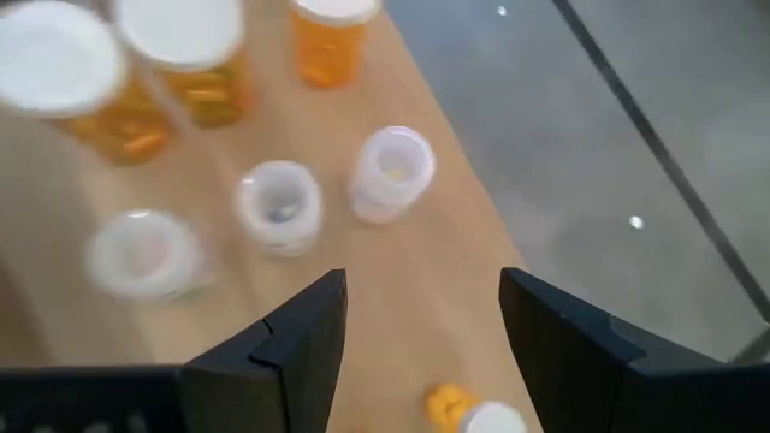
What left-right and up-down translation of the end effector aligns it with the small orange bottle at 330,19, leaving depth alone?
Left 3.8 centimeters, up 7.6 centimeters.
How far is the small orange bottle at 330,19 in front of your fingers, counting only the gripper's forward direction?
9.1 centimeters.
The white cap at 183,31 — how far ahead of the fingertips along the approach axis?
6.9 centimeters.
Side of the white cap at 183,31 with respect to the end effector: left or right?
Left.
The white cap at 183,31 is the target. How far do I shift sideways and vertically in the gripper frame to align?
Left 9.1 centimeters, up 7.0 centimeters.
